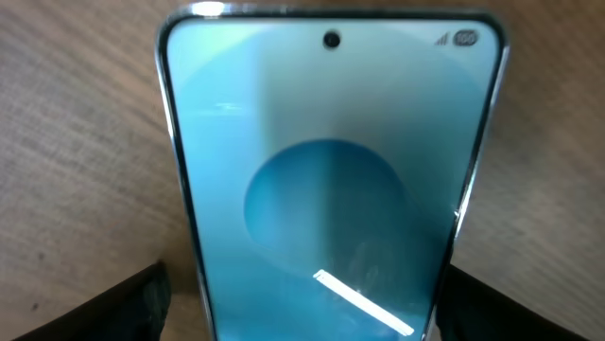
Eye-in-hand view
In the plane perpendicular to the gripper's axis, the tool must move to align with the phone at x=328, y=102 by 0.006 m to the right and 0.056 m up.
